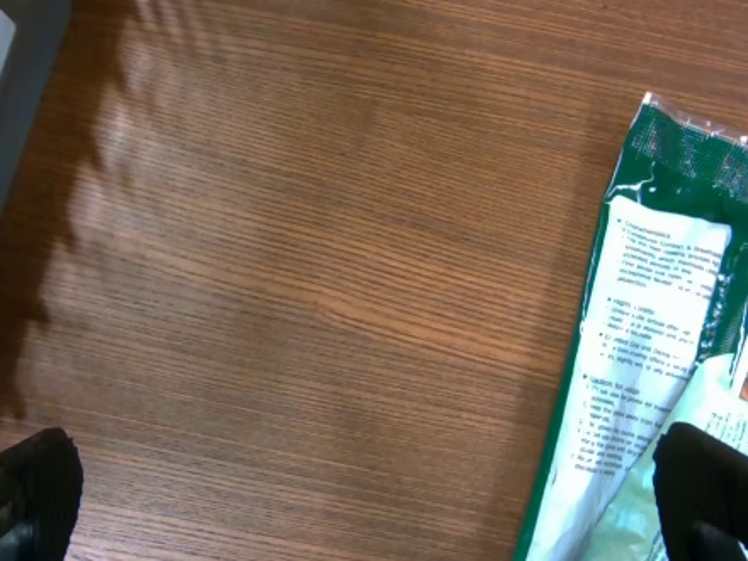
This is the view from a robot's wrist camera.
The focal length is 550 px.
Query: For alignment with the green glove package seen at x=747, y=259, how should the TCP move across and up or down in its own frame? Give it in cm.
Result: Right 16.3 cm, down 3.0 cm
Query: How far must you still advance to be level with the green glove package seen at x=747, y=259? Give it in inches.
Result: Around 5.5 in
